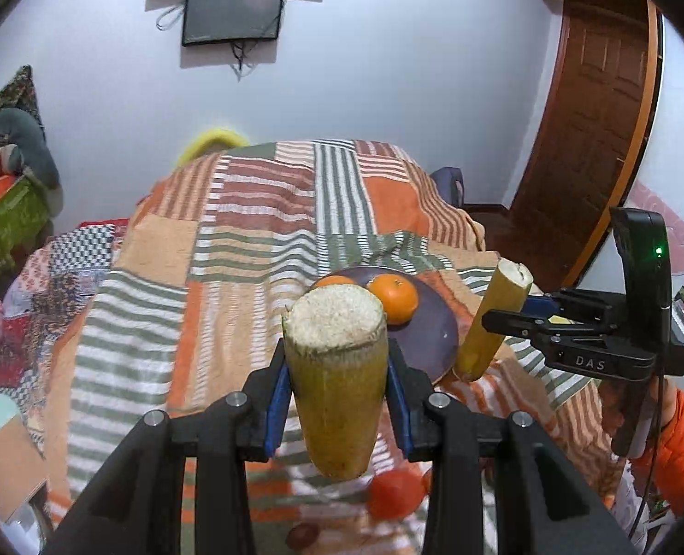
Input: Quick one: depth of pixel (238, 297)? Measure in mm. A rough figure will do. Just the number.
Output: 352
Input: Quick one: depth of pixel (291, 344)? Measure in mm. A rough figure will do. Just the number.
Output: 88
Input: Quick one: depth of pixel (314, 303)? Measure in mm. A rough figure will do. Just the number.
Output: 100
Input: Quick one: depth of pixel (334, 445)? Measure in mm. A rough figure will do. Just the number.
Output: 102
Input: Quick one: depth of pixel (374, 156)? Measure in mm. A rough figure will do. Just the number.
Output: 654
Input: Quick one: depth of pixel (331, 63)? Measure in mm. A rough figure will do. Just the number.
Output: 1005
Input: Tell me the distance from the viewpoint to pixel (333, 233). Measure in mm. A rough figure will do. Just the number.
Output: 477
